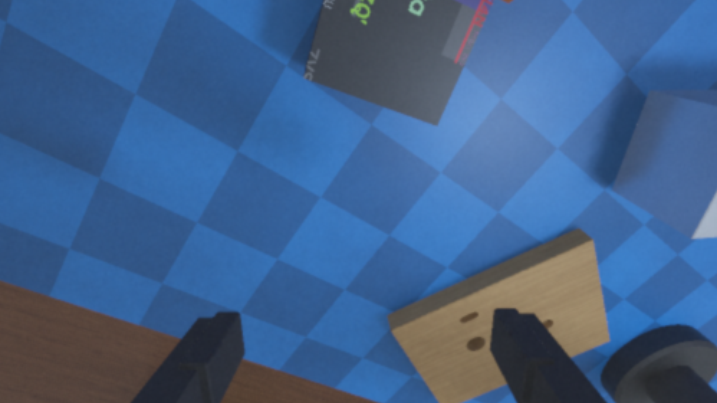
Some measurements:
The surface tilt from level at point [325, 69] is 0 deg.
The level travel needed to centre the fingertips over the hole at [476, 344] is 5.7 inches.
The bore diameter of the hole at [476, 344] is 0.5 inches.
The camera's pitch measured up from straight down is 28 deg.
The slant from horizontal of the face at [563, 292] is 0 deg.
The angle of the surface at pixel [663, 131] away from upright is 0 deg.
